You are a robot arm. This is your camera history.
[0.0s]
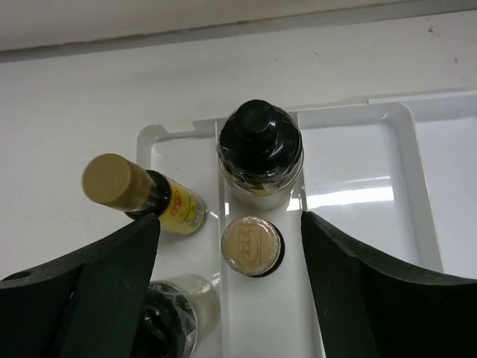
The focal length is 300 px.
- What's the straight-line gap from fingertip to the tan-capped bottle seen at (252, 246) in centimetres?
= 2.0
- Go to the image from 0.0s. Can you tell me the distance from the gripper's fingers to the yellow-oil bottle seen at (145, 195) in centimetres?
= 5.5
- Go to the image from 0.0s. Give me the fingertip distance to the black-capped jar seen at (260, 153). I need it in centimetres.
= 5.1
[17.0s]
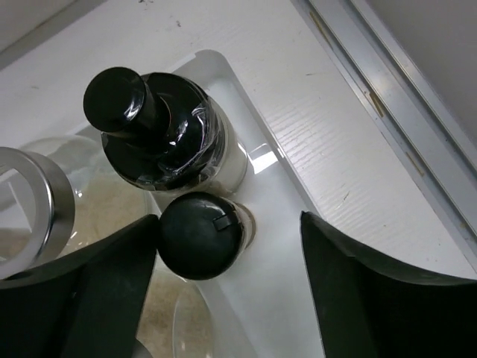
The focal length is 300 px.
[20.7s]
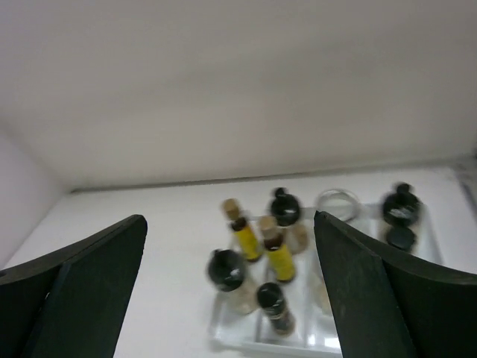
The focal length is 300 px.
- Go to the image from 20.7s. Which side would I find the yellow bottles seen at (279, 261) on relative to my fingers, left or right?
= right
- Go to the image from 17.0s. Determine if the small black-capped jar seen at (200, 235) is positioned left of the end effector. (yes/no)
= Yes
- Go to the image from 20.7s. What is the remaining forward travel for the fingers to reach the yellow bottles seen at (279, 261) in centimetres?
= 12.6
